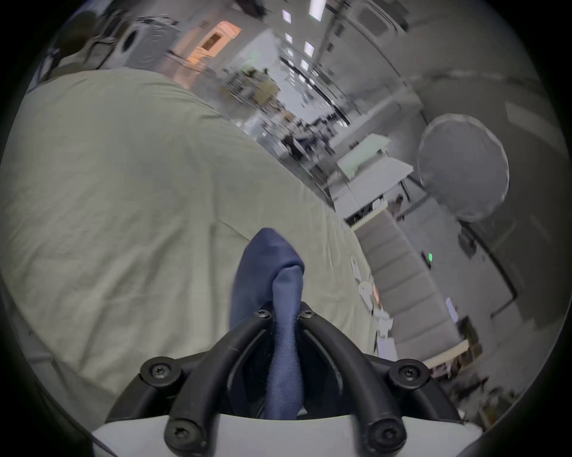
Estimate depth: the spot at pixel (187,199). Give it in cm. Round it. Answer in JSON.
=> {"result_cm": 31}
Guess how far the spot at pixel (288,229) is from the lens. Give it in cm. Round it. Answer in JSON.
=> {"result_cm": 53}
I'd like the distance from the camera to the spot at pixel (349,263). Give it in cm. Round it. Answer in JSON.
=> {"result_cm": 72}
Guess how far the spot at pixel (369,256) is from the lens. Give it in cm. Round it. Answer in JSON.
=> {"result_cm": 106}
